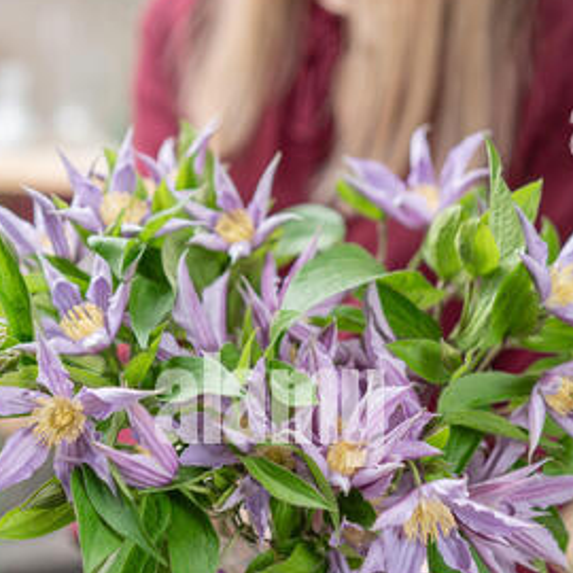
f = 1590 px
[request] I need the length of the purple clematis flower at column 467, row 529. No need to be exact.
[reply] roughly 0.10m
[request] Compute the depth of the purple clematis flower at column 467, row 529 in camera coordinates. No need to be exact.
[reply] roughly 0.84m
